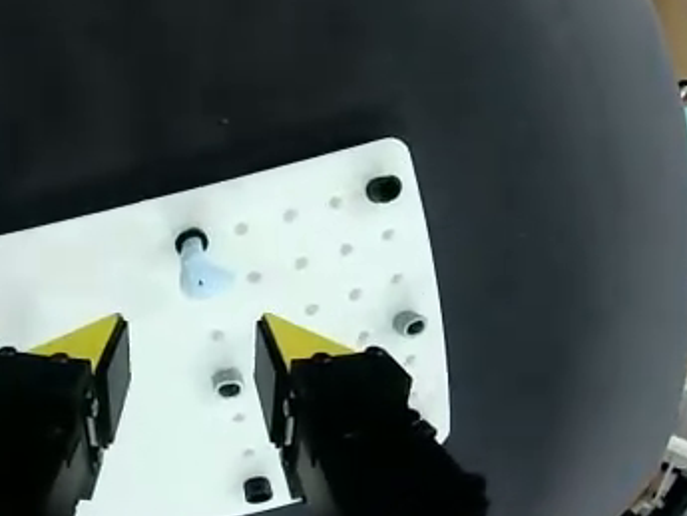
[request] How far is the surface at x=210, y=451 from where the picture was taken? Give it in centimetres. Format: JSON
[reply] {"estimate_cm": 16.7}
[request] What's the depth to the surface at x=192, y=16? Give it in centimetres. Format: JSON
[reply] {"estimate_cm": 15.1}
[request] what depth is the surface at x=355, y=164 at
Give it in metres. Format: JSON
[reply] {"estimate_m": 0.174}
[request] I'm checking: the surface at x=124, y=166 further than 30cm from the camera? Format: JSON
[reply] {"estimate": false}
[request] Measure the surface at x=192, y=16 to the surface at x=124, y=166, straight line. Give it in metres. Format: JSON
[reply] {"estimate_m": 0.073}
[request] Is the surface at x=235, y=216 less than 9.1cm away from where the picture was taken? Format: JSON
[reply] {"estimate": false}
